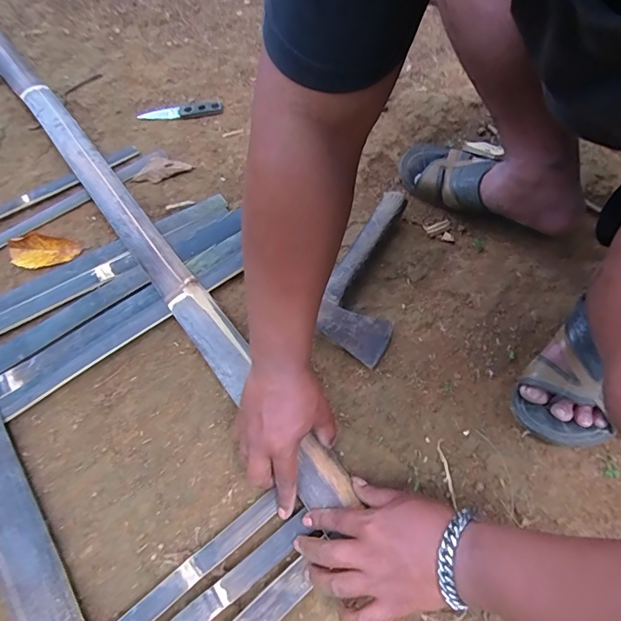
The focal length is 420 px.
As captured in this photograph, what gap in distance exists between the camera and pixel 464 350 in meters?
0.54

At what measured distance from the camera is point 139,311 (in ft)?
1.82

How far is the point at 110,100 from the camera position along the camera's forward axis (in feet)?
2.59

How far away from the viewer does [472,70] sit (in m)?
0.52

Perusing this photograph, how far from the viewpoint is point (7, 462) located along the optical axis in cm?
44.6

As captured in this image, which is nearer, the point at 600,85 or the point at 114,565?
the point at 600,85

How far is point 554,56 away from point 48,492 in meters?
0.58

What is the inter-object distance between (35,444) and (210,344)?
0.23m

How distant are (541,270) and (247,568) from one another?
1.753 feet

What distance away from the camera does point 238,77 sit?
2.697 ft

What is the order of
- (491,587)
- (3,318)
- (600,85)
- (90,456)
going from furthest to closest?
(3,318) → (90,456) → (491,587) → (600,85)

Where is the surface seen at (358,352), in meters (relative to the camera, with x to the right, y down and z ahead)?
(0.059, 0.052, 0.517)

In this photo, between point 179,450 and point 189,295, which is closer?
point 179,450

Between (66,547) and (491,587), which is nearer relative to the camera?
(491,587)

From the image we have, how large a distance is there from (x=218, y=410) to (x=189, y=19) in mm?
899

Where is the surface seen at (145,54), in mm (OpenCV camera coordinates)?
(-347, -539, 876)

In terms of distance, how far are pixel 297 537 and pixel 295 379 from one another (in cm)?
16.1

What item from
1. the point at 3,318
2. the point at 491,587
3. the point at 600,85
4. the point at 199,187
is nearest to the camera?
the point at 600,85

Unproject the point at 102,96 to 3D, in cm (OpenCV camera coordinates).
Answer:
(-39.7, -40.8, 79.3)

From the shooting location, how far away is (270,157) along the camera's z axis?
0.954 ft

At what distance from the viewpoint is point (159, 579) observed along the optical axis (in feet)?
1.35

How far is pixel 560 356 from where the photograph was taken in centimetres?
48.1

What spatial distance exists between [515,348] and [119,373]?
50.7cm
